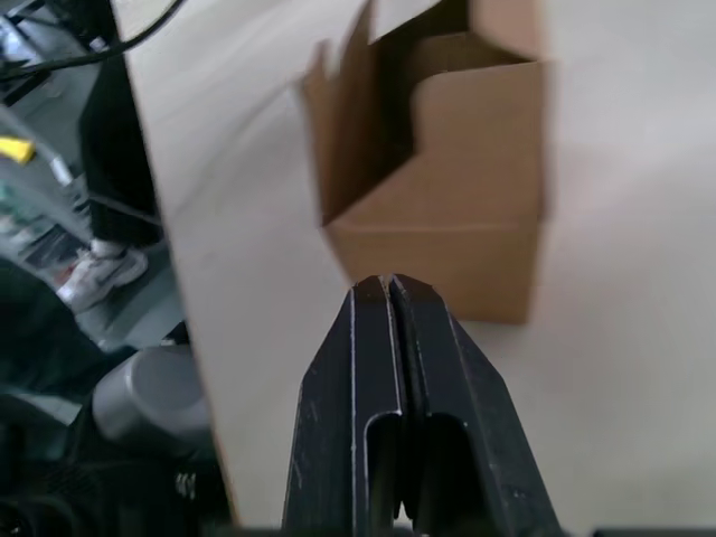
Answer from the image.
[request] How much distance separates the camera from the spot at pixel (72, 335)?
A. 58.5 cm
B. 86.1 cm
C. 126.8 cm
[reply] B.
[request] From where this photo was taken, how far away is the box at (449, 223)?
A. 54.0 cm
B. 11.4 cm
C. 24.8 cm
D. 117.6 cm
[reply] B.
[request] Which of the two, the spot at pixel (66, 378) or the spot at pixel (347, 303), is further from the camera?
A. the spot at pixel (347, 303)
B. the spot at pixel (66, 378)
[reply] B.
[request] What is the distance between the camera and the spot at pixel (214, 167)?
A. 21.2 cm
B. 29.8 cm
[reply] B.
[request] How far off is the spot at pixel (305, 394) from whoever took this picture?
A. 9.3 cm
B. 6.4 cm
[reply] B.
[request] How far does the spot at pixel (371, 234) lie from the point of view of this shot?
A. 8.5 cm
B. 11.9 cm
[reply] B.
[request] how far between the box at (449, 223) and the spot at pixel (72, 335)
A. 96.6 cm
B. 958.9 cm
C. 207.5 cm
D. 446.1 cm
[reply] A.
